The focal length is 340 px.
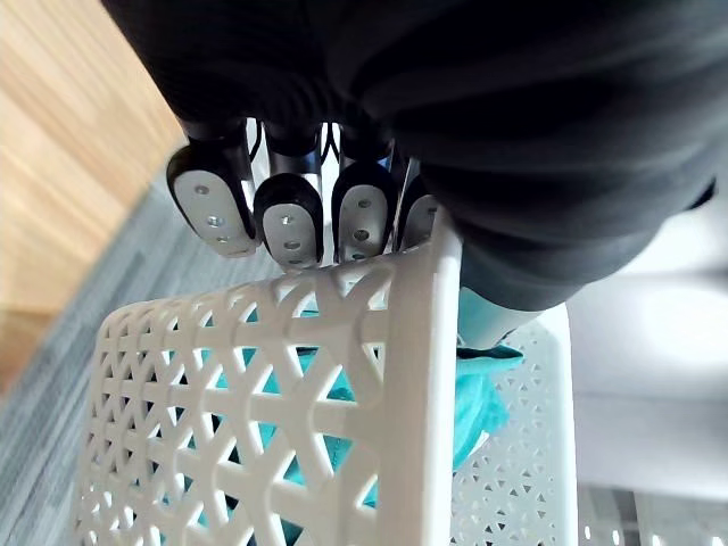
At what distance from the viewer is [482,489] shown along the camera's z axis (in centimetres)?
23.1

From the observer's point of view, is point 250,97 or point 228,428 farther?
point 228,428

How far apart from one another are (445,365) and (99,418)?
170 mm

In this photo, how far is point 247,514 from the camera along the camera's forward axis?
0.086 metres

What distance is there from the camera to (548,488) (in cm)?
21.8

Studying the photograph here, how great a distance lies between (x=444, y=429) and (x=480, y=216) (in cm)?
4.1

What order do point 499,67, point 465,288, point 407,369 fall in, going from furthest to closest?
1. point 465,288
2. point 407,369
3. point 499,67

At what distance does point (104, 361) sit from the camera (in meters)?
0.161

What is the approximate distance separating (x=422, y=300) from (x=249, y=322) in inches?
2.54

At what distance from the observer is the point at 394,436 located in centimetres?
6.5

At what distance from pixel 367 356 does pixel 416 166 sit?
0.045 metres

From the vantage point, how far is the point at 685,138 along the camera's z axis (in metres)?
0.050

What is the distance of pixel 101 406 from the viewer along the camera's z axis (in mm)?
156

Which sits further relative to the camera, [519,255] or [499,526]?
[499,526]

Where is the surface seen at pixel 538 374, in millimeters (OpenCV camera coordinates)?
(111, 60, 229)

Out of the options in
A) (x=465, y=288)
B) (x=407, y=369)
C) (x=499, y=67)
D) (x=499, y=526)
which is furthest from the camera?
(x=499, y=526)

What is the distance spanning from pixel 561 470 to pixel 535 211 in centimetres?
22.4

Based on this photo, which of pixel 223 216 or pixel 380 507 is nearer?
pixel 380 507

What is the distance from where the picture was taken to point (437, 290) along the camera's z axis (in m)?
0.069

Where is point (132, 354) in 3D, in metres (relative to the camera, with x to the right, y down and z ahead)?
(-0.102, 0.029, 0.146)

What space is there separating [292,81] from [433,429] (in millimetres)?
70

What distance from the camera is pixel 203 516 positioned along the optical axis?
0.103 meters

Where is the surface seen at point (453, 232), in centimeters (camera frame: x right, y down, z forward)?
(1.8, -1.1, 7.5)
